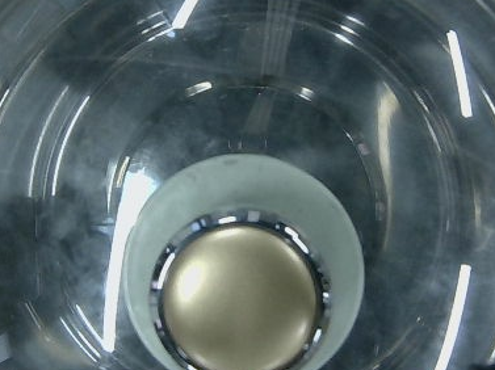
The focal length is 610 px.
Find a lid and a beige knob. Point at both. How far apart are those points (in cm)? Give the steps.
Lid: pixel (251, 163), depth: about 16.7 cm
Beige knob: pixel (240, 298), depth: about 14.8 cm
Difference in the image plane: about 3.3 cm
Depth difference = 16.7 - 14.8 = 1.9 cm
Total distance = sqrt(difference in the image plane^2 + depth difference^2) = sqrt(3.3^2 + 1.9^2) = 3.8 cm
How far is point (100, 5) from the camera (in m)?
0.215
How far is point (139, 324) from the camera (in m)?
0.160
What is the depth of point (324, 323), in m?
0.149
